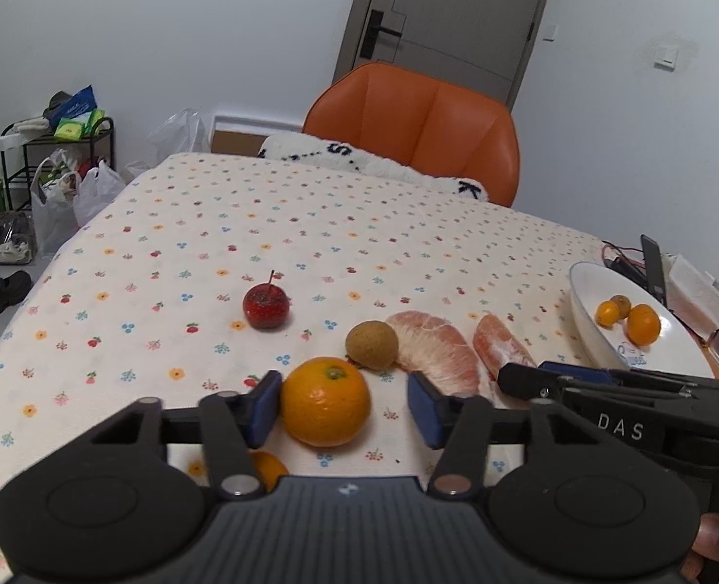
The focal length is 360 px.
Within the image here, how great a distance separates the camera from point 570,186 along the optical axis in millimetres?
1191

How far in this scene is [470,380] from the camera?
18.1 cm

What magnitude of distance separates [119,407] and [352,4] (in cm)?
163.9

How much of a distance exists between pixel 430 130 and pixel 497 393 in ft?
2.32

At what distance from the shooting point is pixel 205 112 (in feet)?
4.52

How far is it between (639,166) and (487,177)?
0.69 meters

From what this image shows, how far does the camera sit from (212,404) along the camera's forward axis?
9.5 cm

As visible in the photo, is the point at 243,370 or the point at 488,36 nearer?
the point at 243,370

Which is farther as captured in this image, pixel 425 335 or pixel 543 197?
pixel 543 197

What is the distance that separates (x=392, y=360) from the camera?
0.631 ft

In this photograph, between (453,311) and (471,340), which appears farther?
(453,311)

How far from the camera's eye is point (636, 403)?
102 mm

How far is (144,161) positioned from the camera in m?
1.42

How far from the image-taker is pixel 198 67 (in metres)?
1.24

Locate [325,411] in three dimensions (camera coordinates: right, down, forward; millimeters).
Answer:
(-13, 46, 133)

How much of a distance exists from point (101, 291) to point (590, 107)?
1538 millimetres

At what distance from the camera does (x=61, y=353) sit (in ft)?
0.46

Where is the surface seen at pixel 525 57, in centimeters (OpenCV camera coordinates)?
(82.0, -114.8, 136.6)

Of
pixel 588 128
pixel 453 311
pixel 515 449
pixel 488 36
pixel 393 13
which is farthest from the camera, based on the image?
pixel 488 36

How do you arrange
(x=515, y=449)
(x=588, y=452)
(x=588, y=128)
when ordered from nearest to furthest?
(x=588, y=452) < (x=515, y=449) < (x=588, y=128)

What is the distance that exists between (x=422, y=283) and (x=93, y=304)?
23.1 cm

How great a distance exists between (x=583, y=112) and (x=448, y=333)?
4.654 ft

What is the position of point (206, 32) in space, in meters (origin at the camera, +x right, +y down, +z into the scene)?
(-0.640, -1.112, 1.151)
